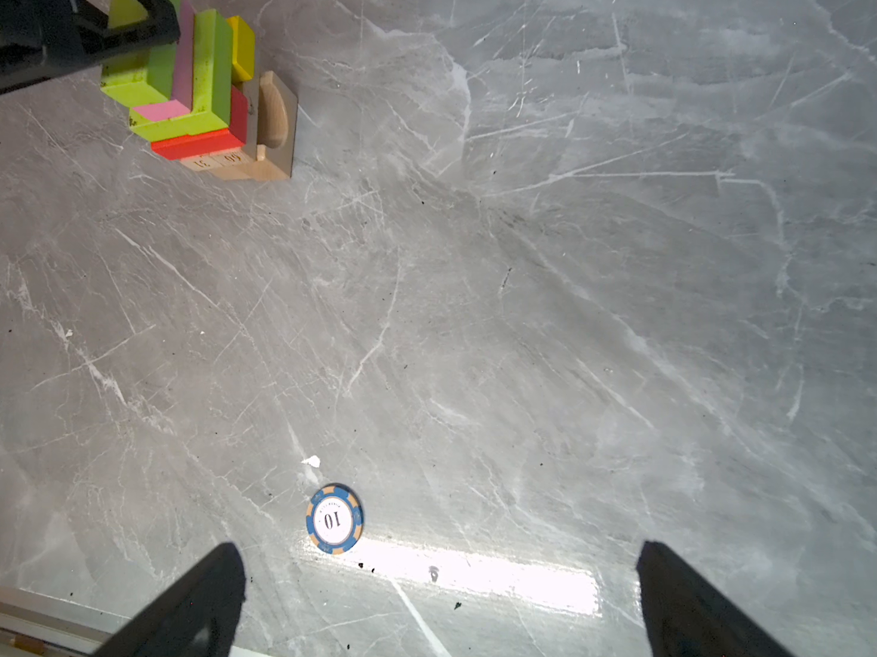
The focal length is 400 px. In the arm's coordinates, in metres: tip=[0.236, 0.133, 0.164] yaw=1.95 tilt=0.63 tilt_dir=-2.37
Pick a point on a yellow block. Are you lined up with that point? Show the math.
Yellow block: pixel (243, 36)
Spot straight below the gripper: (504, 453)
Error right in the picture ≈ -0.149 m
Error up in the picture ≈ 0.239 m
Picture right, in the arm's axes = (cos(yaw), sin(yaw)) = (cos(1.95), sin(1.95)) = (-0.370, 0.929)
Picture up, in the arm's axes = (-sin(yaw), cos(yaw)) = (-0.929, -0.370)
Move = error right * picture right + error up * picture up = -0.149 * (-0.370, 0.929) + 0.239 * (-0.929, -0.370) = (-0.167, -0.227) m
New position = tip + move = (0.236, 0.133) + (-0.167, -0.227) = (0.069, -0.094) m
Distance to move = sqrt((-0.167)^2 + (-0.227)^2) = 0.282 m
Lined up (within 0.02 m)? 0.282 >= 0.02, so no
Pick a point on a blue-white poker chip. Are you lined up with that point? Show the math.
Blue-white poker chip: pixel (335, 518)
Spot straight below the gripper: (504, 453)
Error right in the picture ≈ -0.110 m
Error up in the picture ≈ -0.042 m
Picture right, in the arm's axes = (cos(yaw), sin(yaw)) = (cos(1.95), sin(1.95)) = (-0.370, 0.929)
Picture up, in the arm's axes = (-sin(yaw), cos(yaw)) = (-0.929, -0.370)
Move = error right * picture right + error up * picture up = -0.110 * (-0.370, 0.929) + (-0.042) * (-0.929, -0.370) = (0.080, -0.087) m
New position = tip + move = (0.236, 0.133) + (0.080, -0.087) = (0.316, 0.046) m
Distance to move = sqrt(0.080^2 + (-0.087)^2) = 0.118 m
Lined up (within 0.02 m)? 0.118 >= 0.02, so no
